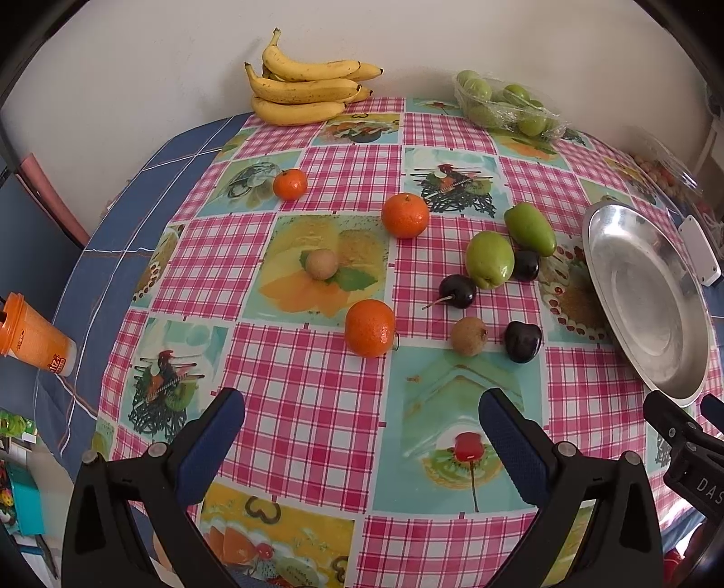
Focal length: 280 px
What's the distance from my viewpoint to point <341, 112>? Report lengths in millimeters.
about 375 millimeters
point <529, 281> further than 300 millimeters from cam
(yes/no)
no
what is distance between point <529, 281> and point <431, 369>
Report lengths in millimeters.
about 111 millimeters
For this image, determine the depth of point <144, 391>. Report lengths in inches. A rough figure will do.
about 8 inches
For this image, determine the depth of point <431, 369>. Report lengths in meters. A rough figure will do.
about 0.18 meters
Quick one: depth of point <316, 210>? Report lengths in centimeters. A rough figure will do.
about 26 centimeters
